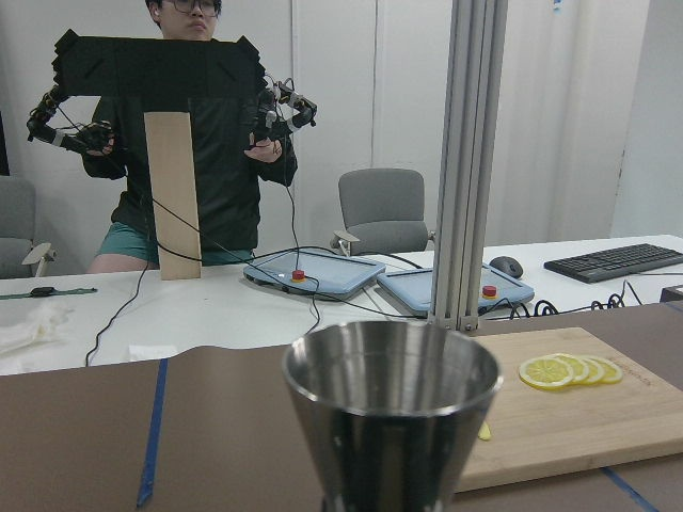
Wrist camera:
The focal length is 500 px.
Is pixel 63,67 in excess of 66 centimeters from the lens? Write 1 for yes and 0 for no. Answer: 1
